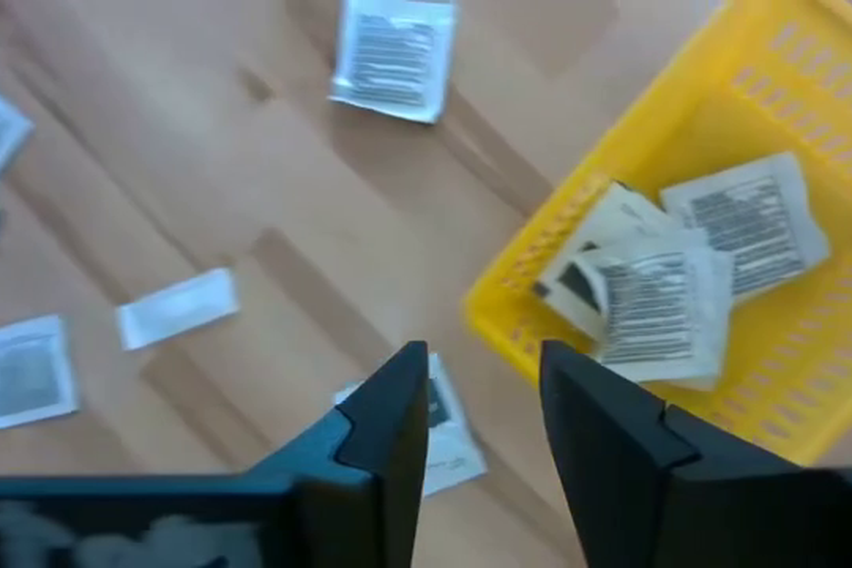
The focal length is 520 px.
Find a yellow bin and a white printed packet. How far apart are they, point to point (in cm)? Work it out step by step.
Yellow bin: at (794, 79), depth ≈ 18.4 cm
White printed packet: at (19, 377), depth ≈ 25.8 cm
Gap across the image ≈ 36.3 cm
Depth gap = 25.8 - 18.4 = 7.4 cm
Straight-line distance = √(gap across the image² + depth gap²) = √(36.3² + 7.4²) = 37.0 cm
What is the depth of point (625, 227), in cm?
20.2
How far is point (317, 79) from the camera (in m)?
0.240
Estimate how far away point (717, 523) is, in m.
0.052
